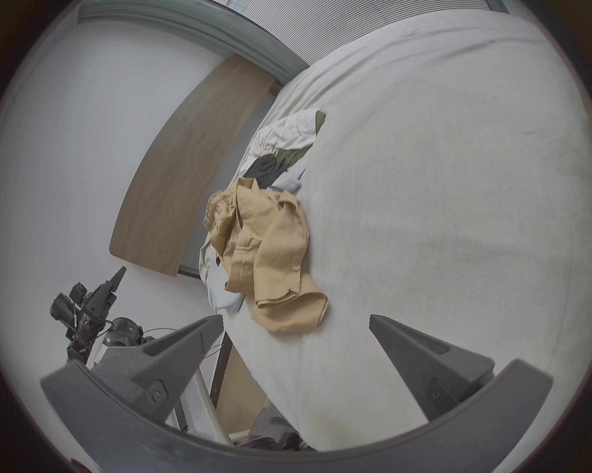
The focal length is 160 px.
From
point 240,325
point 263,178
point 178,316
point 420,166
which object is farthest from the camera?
point 178,316

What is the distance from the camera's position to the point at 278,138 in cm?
43.0

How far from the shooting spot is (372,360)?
0.411 ft

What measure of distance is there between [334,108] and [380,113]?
0.522 feet

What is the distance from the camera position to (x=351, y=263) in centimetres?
18.6

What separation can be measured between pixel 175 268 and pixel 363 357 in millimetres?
905

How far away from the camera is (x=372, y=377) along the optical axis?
11.6 centimetres

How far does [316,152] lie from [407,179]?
0.699 ft

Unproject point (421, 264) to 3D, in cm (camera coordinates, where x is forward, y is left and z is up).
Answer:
(13.0, -12.2, -2.6)

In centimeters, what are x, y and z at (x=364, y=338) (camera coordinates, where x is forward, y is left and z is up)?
(14.1, -7.1, -10.5)

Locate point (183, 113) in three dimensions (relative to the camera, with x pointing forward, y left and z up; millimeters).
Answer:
(626, 619, 683)

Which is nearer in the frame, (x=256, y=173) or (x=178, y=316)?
(x=256, y=173)

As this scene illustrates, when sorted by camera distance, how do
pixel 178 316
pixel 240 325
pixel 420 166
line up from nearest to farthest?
pixel 420 166, pixel 240 325, pixel 178 316

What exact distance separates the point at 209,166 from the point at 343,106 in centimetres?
74.2

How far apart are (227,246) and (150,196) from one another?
26.60 inches

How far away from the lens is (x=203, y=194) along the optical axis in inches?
30.04

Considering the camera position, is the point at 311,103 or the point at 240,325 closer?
the point at 240,325

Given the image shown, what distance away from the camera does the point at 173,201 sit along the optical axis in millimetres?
679

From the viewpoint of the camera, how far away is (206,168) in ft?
2.47

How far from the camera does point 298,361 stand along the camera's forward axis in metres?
0.19

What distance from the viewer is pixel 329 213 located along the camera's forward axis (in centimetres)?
24.1

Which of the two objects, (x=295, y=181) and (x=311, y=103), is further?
(x=311, y=103)
